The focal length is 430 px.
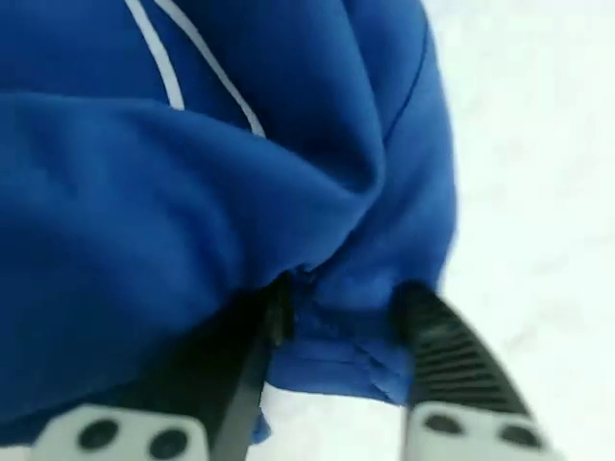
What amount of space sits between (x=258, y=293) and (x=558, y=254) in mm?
115

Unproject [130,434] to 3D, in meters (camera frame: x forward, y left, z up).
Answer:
(0.071, 0.030, -0.033)

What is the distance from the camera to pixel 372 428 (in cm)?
16.5

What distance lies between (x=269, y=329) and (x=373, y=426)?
0.077 m

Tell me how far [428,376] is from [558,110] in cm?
11.6

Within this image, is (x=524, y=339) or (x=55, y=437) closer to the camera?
(x=55, y=437)

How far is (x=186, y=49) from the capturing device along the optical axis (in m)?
0.134

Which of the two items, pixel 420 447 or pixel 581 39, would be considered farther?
pixel 581 39

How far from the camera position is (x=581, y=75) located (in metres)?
0.152

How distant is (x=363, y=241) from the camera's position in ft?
0.424

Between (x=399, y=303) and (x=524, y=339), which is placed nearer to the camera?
(x=399, y=303)

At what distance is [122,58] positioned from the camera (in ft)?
0.431

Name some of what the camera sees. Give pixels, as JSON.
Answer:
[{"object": "blue shirt", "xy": [193, 192]}]

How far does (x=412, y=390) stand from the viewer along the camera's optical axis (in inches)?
3.41

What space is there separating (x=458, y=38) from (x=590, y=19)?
4.6cm

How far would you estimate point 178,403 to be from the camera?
0.082m

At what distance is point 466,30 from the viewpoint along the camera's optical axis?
0.150 meters

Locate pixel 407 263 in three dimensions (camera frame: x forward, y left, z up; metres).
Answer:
(0.133, -0.028, -0.010)
